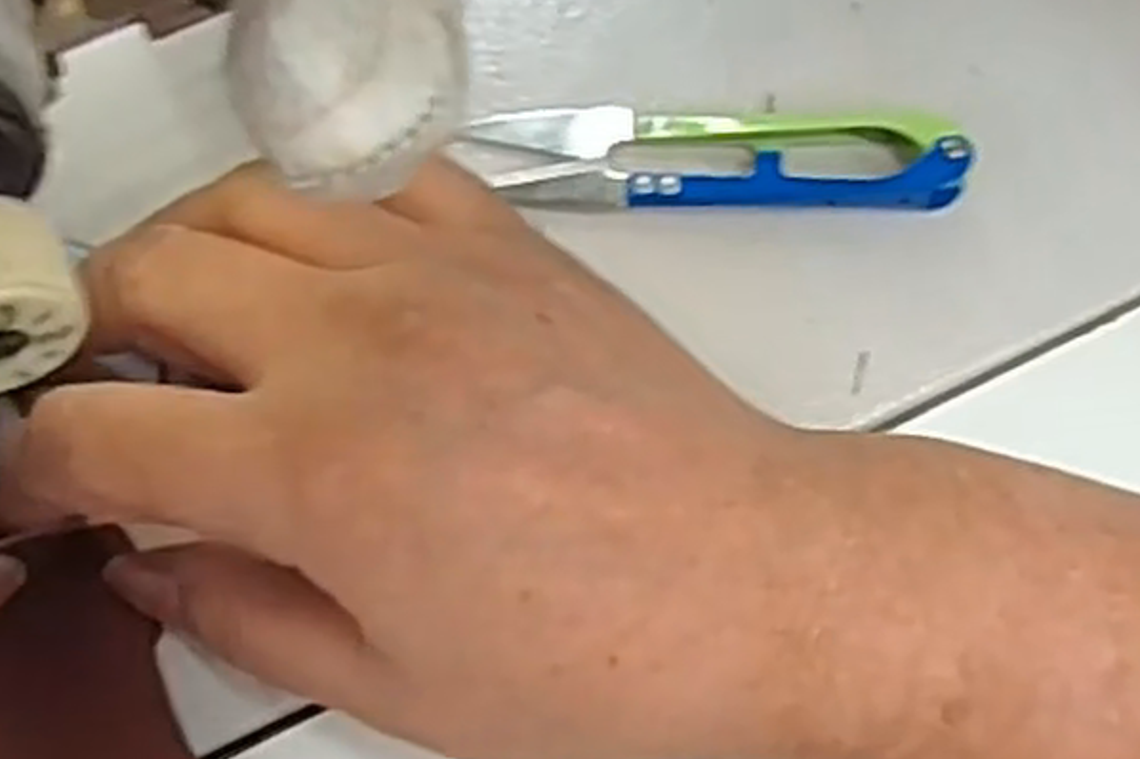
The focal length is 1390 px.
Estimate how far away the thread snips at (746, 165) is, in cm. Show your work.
Opposite edges: (457, 158), (975, 158)
Real size ≈ 10.5 cm
Size in the image = 975 - 457 = 518 px
Distance from the camera = focal length · real size / size in the image = 1390 · 10.5 / 518 = 28.2 cm
